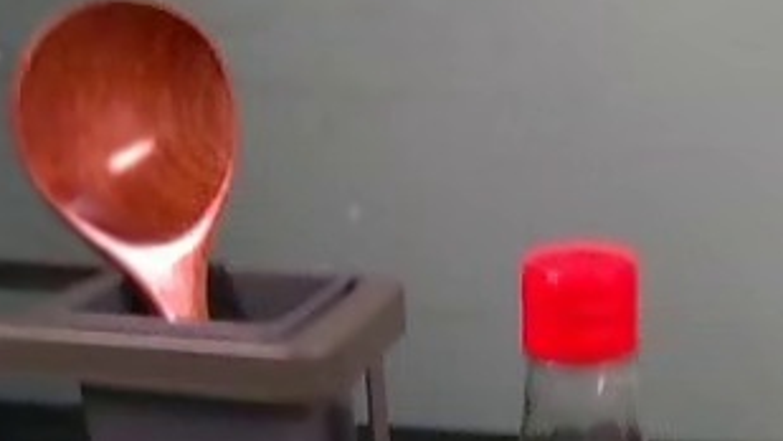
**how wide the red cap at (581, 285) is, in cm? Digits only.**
2.7

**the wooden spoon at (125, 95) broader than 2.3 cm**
Yes.

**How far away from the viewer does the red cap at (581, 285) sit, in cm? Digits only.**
23.2

